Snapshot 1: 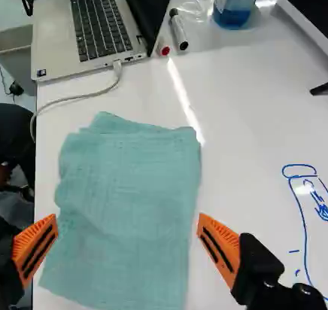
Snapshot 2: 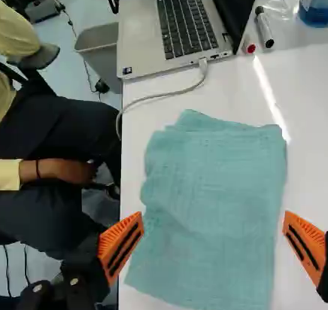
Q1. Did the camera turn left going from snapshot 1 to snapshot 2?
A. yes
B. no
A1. A

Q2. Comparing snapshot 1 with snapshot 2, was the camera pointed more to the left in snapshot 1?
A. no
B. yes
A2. A

